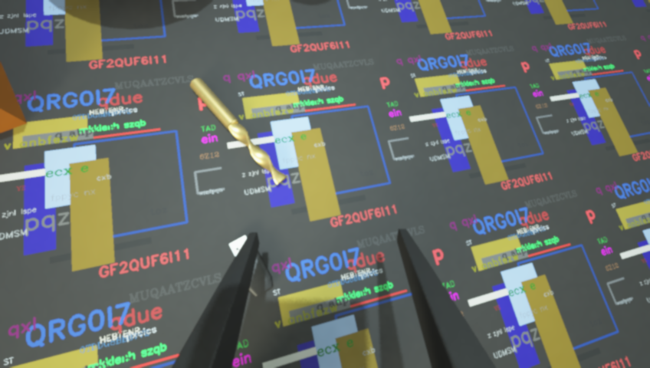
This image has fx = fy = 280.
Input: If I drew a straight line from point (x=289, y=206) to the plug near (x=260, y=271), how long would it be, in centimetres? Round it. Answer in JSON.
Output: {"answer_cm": 5}
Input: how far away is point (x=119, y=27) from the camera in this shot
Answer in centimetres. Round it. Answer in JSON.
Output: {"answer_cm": 23}
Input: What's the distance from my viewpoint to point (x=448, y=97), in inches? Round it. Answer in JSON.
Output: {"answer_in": 10}
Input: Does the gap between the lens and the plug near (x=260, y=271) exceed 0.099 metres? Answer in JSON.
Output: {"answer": true}
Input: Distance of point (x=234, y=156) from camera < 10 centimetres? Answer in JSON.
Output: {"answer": false}
